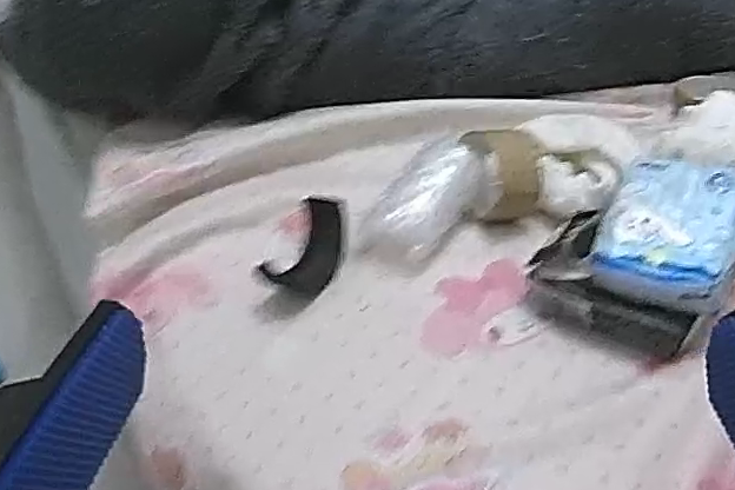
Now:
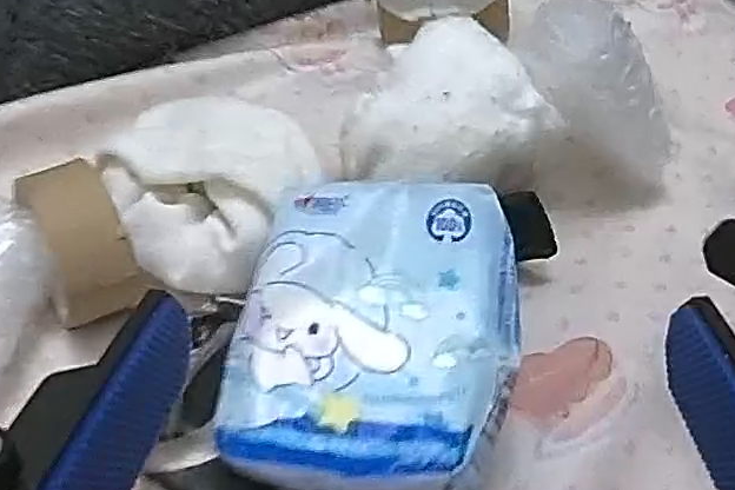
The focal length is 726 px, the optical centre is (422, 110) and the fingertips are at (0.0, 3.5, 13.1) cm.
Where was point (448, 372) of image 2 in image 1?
[711, 251]
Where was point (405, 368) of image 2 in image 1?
[690, 245]
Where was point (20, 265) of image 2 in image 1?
[464, 180]
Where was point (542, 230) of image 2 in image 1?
out of view
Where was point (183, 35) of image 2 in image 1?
[549, 84]
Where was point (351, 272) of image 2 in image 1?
[667, 199]
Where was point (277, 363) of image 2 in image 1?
[625, 232]
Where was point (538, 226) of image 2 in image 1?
out of view
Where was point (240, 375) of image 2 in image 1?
[606, 234]
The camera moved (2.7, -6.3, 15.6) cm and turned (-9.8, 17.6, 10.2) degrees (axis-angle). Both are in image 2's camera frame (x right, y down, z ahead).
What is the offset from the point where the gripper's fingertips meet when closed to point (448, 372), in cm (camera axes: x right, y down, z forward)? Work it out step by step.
In image 1: (711, 251)
Lens distortion: large, but it mostly cancels out here
Corrected for the turn = (711, 251) rotated by (9.8, -17.6, -10.2) degrees = (480, 90)
Parallax in y = 90 − 372 = -282 px
Pixels from centre = 90 − 110 = -20 px
Depth = (focal length × move down − pixels from centre × move ahead) ÷ parallax = (726 × (-6.3) − (-20) × 15.6) ÷ (-282) = (-4573.8 − (-312)) ÷ (-282) = -4261.8 ÷ (-282) = 15.1 cm
Right of the camera ≈ 0.6 cm
Down from the camera ≈ 5.7 cm
Offset = (right, down, depth) − fingertips = (0.6, 5.7, 15.1) − (0.0, 3.5, 13.1) = (0.6, 2.2, 2.0) cm
Between the fingers? no
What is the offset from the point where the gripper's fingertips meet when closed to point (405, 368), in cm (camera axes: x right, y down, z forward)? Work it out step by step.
In image 1: (690, 245)
Lens distortion: large, but it mostly cancels out here
Corrected for the turn = (690, 245) rotated by (9.8, -17.6, -10.2) degrees = (462, 88)
Parallax in y = 88 − 368 = -280 px
Pixels from centre = 88 − 110 = -22 px
Depth = (focal length × move down − pixels from centre × move ahead) ÷ parallax = (726 × (-6.3) − (-22) × 15.6) ÷ (-280) = (-4573.8 − (-343.2)) ÷ (-280) = -4230.6 ÷ (-280) = 15.1 cm
Right of the camera ≈ -0.4 cm
Down from the camera ≈ 5.6 cm
Offset = (right, down, depth) − fingertips = (-0.4, 5.6, 15.1) − (0.0, 3.5, 13.1) = (-0.4, 2.1, 2.0) cm
Between the fingers? no
